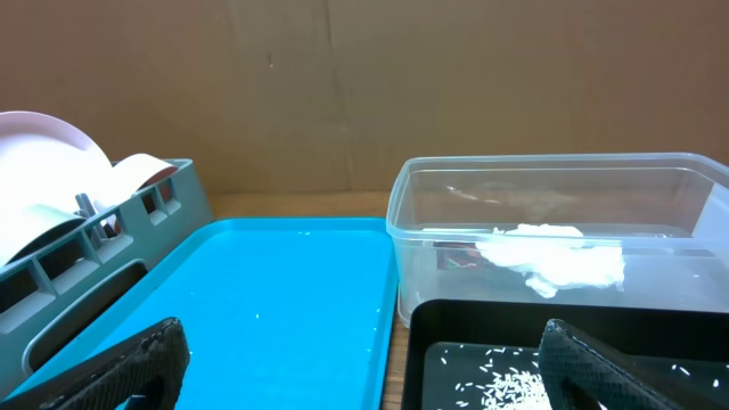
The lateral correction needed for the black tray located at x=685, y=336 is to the right.
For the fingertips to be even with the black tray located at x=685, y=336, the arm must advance 0.140 meters.
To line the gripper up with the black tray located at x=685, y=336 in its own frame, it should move 0.244 meters to the right and 0.135 meters down.
